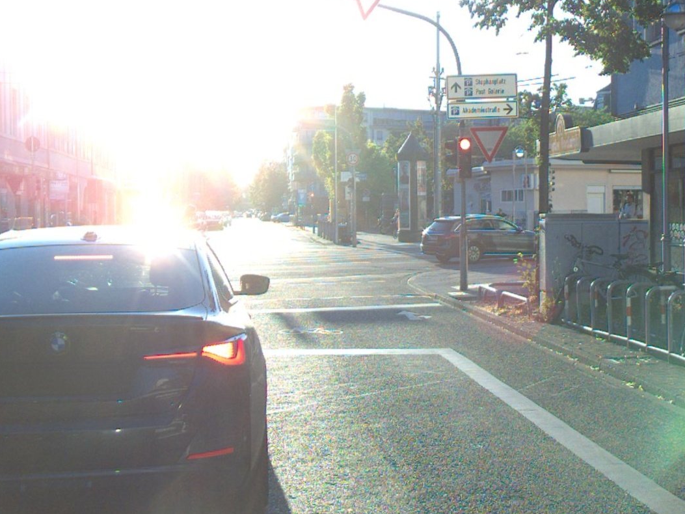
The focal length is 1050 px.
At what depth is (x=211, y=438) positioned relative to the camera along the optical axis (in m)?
4.66

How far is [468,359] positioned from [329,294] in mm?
10173

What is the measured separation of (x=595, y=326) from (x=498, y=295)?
6.99 meters

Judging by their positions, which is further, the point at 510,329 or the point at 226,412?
the point at 510,329

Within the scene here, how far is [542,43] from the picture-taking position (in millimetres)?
15633

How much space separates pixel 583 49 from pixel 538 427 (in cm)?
928

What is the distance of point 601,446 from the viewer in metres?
7.22

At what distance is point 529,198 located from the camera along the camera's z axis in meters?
55.8

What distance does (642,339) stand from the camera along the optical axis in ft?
39.0

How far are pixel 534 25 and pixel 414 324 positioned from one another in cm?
470

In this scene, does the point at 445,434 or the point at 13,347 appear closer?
the point at 13,347

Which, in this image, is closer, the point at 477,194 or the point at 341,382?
the point at 341,382

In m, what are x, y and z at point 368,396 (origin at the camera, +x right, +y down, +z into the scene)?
(0.23, 1.15, 9.15)

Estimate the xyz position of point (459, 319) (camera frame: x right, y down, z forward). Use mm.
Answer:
(1817, 924, 16252)

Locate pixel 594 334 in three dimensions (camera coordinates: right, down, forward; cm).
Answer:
(323, 94, 1329)

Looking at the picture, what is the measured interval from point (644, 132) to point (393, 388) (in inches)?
450

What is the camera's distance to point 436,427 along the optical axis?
7.83 metres

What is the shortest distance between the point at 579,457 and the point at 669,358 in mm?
4431

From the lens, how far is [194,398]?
472cm

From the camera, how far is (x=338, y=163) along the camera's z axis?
56.2m

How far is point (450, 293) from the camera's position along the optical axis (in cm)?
2087

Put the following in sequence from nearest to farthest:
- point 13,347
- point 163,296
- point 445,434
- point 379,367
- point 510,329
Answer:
point 13,347, point 163,296, point 445,434, point 379,367, point 510,329

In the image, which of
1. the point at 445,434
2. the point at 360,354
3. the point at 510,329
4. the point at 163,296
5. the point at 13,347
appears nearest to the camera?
the point at 13,347
